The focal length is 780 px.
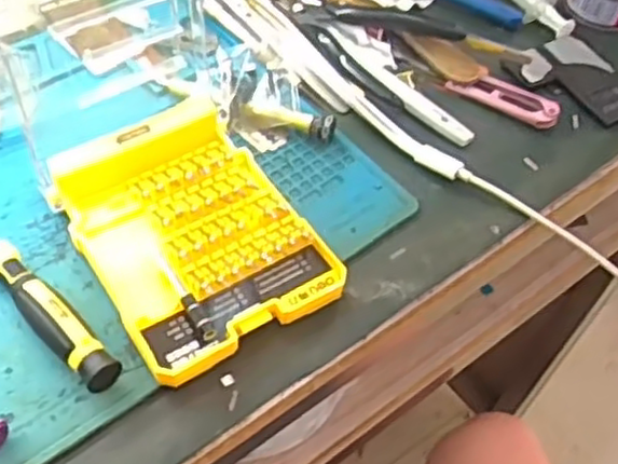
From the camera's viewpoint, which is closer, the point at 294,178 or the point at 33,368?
the point at 33,368

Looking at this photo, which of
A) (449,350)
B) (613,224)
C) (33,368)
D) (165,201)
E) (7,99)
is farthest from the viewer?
(613,224)

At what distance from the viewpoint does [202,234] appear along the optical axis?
0.40 meters

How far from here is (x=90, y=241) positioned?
1.281ft

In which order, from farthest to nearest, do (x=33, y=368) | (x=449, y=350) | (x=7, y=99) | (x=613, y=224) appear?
(x=613, y=224) > (x=449, y=350) > (x=7, y=99) > (x=33, y=368)

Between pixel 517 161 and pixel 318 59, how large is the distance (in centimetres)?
13.4

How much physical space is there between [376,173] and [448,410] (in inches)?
30.57

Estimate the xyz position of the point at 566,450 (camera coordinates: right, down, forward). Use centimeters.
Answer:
(38.0, 32.2, 117.1)

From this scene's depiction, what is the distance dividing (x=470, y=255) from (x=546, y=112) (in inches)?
4.55

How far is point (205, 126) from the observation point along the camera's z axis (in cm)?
43.1

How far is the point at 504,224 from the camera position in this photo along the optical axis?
0.43 metres

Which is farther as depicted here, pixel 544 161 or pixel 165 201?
pixel 544 161

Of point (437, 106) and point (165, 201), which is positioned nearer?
point (165, 201)

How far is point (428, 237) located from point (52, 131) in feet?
0.74

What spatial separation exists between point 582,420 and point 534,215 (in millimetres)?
829

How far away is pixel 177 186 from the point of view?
1.344 feet

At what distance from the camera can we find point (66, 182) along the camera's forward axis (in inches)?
15.86

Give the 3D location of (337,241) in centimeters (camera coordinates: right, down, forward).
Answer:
(1.5, 0.5, 41.9)

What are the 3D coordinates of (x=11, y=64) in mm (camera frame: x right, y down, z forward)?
(-180, -102, 469)

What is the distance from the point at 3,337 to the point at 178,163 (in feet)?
0.42

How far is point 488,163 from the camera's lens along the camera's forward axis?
1.524 feet

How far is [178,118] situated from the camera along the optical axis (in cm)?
42.2

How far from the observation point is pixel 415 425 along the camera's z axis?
3.706ft
